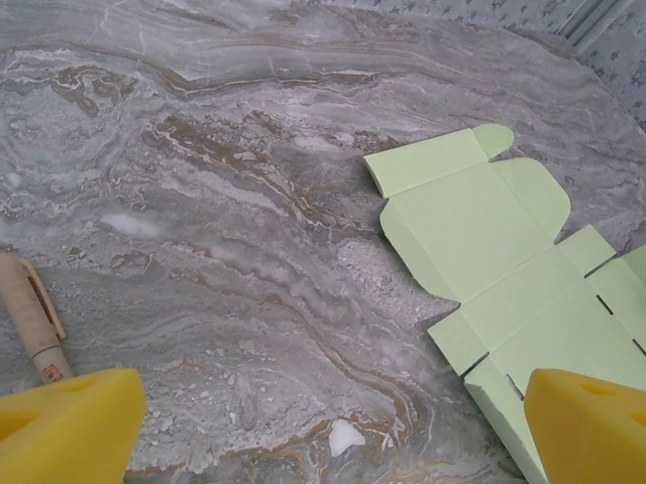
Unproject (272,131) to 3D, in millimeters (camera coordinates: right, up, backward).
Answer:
(-45, 90, -320)

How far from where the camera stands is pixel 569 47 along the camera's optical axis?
2.030 feet

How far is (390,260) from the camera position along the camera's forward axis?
11.73 inches

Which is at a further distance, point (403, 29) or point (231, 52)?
point (403, 29)

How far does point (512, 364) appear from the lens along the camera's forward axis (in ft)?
0.95

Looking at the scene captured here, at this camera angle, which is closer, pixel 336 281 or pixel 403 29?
pixel 336 281

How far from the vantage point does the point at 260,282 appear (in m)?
0.26

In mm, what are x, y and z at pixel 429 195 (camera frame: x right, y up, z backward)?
(89, 42, -347)

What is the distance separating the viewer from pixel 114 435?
83 mm

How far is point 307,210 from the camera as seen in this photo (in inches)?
11.60

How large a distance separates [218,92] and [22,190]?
15.8cm

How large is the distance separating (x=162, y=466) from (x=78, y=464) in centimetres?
14.2

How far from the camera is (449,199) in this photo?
0.35 metres

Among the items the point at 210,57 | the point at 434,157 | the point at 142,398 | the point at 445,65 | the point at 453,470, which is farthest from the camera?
the point at 445,65

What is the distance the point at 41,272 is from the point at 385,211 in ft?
0.76

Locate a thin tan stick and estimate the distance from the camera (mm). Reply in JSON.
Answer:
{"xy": [35, 323], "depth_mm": 197}

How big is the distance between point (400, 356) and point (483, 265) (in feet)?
0.39

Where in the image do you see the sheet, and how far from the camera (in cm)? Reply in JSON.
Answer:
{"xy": [485, 232], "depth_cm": 34.8}

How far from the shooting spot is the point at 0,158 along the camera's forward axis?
236 mm
